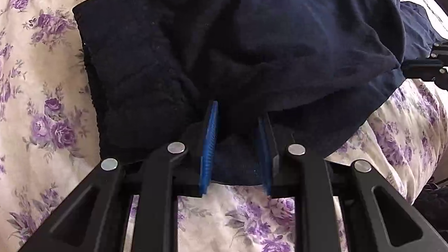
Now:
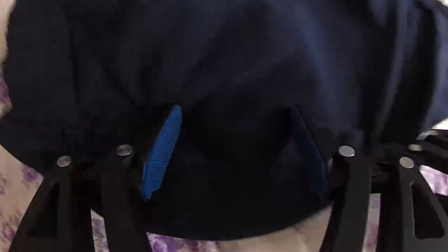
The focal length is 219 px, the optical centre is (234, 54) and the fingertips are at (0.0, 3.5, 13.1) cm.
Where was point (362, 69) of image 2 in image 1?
[350, 47]
